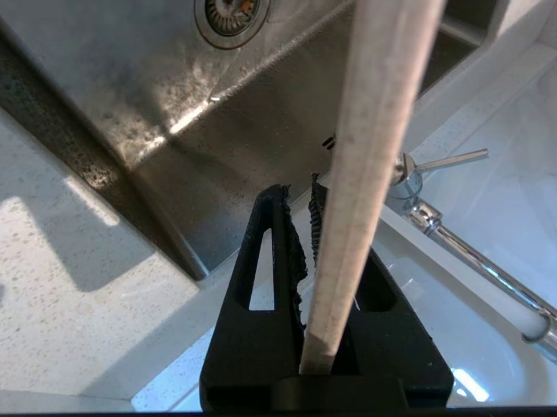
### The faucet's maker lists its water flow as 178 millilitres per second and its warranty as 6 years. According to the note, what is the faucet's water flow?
The faucet's listed water flow is 178 millilitres per second.

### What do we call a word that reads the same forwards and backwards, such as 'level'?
A word that reads the same in both directions is called a palindrome.

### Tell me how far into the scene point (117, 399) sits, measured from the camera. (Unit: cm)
around 43.2 cm

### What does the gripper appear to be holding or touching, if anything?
A long, pale, wood-like stick

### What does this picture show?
A black gripper and a long, pale, wood-like stick are seen from above, over a metal sink and a speckled white countertop.

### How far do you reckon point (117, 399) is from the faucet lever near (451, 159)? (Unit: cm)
around 46.9 cm

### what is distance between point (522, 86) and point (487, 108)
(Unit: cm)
around 7.5 cm

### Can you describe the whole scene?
The view looks down on a stainless steel sink with a drain, set in a white speckled countertop. A shiny metal faucet stands beside it on the right, next to glossy white surfaces. A black gripper reaches in from the bottom, and a long pale stick runs from it up to the top edge of the photo.

